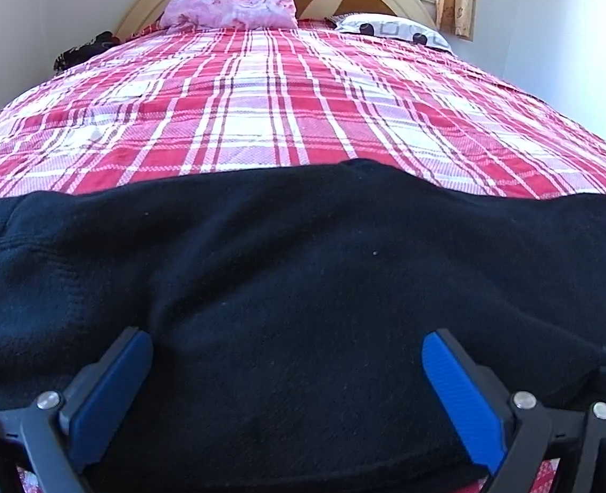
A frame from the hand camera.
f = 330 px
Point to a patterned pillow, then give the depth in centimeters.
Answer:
397,29, 121.9cm
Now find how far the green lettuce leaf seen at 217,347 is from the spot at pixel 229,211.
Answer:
not in this picture
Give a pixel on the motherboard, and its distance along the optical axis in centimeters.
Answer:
no motherboard in view
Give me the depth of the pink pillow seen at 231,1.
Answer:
about 96.6cm
